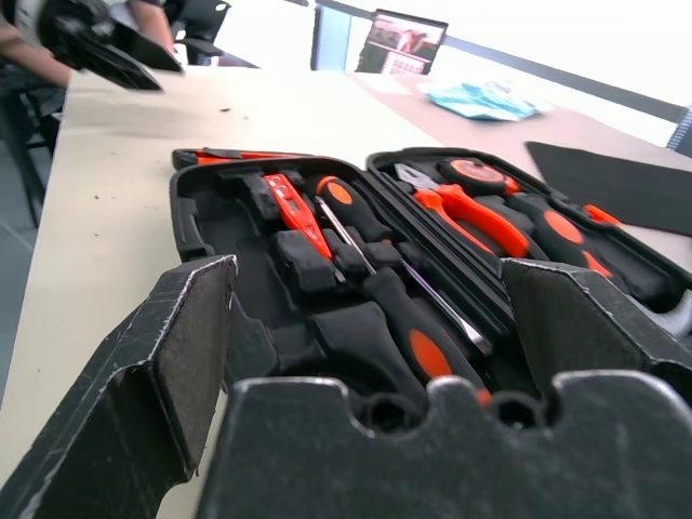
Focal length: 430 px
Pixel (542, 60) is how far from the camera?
37.3 inches
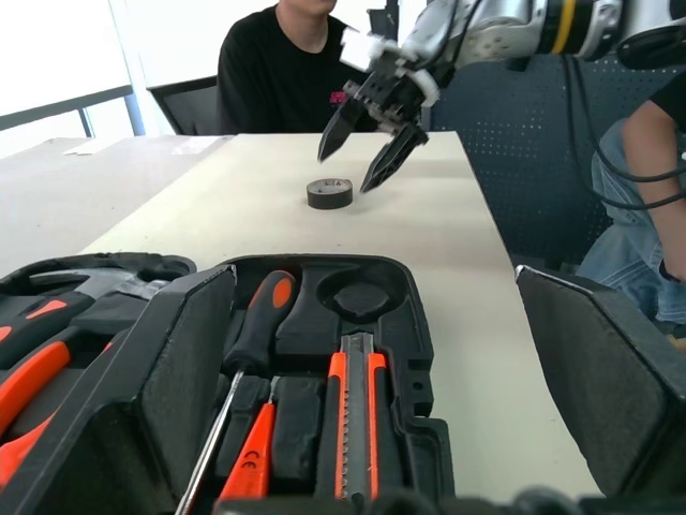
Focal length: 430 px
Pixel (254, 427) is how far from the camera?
7.4 inches
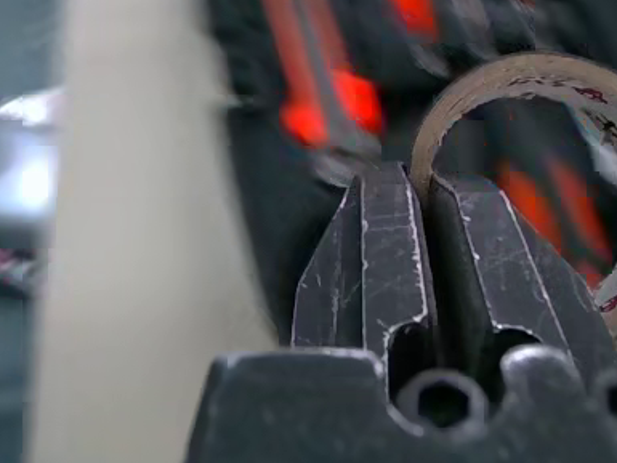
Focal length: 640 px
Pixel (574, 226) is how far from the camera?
7.2 inches
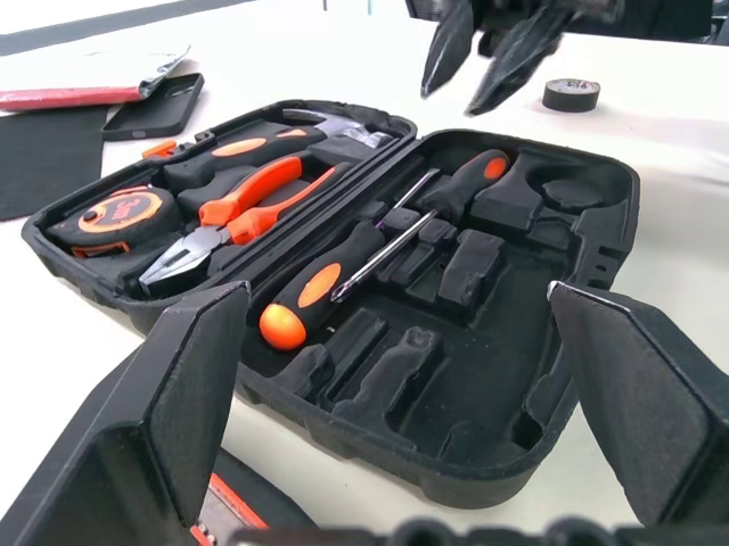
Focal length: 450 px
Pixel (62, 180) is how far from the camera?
14.2 inches
